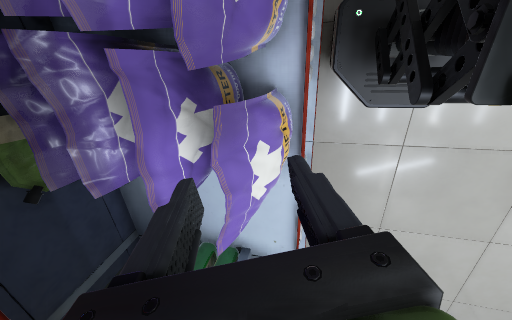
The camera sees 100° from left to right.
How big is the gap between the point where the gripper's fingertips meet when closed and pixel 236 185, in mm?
63

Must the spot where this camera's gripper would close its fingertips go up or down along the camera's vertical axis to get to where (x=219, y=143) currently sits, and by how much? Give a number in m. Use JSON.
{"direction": "up", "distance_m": 0.031}

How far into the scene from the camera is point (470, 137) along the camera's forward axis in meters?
1.077

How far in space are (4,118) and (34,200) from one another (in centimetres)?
11.4

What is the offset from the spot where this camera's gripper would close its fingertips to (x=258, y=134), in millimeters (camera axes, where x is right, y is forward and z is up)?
(11, 69, 43)

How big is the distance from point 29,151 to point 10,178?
4.0 cm

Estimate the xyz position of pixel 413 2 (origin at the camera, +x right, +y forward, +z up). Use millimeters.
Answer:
(370, 506, 370)

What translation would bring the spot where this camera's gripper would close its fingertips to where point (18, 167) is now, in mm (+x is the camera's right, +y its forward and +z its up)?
(-314, 140, 7)

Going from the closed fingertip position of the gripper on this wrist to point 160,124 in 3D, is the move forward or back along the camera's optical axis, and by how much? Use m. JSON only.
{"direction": "forward", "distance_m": 0.057}

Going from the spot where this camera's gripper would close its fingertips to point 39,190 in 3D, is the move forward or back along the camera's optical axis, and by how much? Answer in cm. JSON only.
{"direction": "forward", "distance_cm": 15.8}

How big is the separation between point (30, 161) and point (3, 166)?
0.025 m

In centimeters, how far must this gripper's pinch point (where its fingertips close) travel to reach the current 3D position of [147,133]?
11.5

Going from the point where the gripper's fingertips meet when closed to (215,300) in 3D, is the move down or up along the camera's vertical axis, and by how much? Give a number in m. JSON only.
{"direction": "down", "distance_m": 0.018}

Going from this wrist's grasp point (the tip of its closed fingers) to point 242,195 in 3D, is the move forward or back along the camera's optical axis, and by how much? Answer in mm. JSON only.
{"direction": "forward", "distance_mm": 72}

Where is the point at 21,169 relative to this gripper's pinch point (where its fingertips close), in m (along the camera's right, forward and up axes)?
(-0.312, 0.142, 0.004)

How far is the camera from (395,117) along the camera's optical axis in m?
1.117

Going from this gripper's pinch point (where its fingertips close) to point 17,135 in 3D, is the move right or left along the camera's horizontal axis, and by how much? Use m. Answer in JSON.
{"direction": "left", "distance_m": 0.306}

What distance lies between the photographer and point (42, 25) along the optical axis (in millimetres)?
353

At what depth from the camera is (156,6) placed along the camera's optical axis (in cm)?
19.5

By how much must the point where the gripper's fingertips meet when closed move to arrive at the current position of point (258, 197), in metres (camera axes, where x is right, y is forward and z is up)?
(0.011, 0.109, -0.028)
